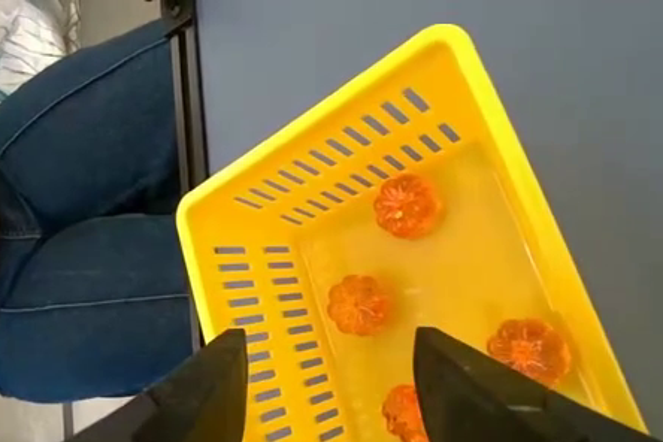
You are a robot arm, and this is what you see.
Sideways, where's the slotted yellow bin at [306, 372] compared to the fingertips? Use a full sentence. The lateral move that lines the hand up with the slotted yellow bin at [306, 372] is 0.4 cm to the left.
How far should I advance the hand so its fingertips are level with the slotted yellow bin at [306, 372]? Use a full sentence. In the gripper's forward direction, the gap from the tips to the slotted yellow bin at [306, 372] measures 7.1 cm.
